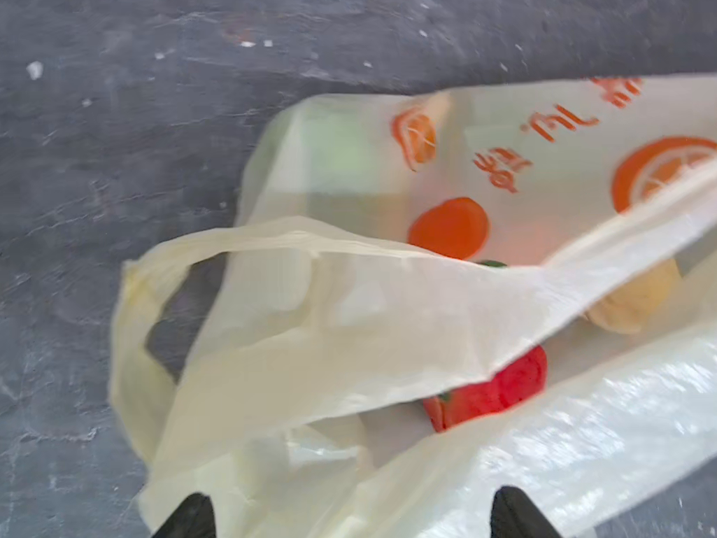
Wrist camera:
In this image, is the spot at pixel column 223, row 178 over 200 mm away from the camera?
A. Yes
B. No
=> A. Yes
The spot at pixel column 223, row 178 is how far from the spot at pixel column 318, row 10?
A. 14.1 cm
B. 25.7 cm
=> A. 14.1 cm
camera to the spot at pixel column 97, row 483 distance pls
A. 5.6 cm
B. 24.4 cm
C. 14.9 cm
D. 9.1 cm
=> B. 24.4 cm
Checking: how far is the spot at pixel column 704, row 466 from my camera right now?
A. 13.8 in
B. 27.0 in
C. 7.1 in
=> A. 13.8 in
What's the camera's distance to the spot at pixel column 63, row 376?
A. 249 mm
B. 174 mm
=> A. 249 mm
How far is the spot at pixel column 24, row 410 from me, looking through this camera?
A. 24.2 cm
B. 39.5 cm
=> A. 24.2 cm
